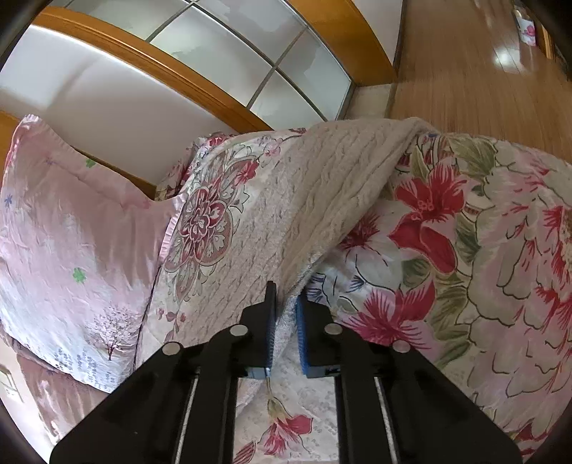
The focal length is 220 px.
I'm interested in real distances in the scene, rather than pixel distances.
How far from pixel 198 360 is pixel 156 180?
39.8 centimetres

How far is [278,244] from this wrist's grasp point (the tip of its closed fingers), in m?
0.033

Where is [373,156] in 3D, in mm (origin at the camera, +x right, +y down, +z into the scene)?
(50, -44, 115)

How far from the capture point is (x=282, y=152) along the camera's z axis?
17.8 cm

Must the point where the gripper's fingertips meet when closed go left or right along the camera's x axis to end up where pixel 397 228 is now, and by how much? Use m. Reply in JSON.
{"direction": "right", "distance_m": 0.054}

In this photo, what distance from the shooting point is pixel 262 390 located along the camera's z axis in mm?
116

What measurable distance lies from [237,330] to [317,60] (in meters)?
1.353

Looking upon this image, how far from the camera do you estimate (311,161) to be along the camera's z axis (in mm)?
147

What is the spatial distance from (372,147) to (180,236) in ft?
0.842

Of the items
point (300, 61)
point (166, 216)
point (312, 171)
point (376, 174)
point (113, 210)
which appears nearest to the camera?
point (376, 174)

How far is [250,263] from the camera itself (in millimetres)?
161

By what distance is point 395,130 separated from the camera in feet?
0.362

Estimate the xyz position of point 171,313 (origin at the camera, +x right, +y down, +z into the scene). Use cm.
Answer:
(-14.1, 10.2, 23.2)

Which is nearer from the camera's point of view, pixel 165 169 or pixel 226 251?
pixel 226 251

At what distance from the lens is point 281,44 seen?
0.793 metres

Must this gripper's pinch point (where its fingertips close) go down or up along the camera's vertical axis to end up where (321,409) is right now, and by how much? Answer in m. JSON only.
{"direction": "down", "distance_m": 0.059}

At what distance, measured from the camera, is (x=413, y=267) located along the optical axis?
89 mm

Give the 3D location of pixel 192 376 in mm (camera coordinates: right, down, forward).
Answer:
(-34, 54, 63)

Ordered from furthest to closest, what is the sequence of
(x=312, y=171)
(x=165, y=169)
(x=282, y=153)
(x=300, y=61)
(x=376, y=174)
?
1. (x=300, y=61)
2. (x=165, y=169)
3. (x=282, y=153)
4. (x=312, y=171)
5. (x=376, y=174)

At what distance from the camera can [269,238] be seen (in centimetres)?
15.4

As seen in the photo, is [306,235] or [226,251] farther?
[226,251]

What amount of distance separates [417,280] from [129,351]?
1.441 ft

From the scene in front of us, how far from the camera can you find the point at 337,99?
113.5cm

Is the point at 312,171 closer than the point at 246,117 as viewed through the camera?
Yes

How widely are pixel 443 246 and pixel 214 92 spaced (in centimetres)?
50.3

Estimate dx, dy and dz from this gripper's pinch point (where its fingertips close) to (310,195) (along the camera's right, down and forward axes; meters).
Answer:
(0.014, -0.059, 0.007)

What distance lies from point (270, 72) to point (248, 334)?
1068mm
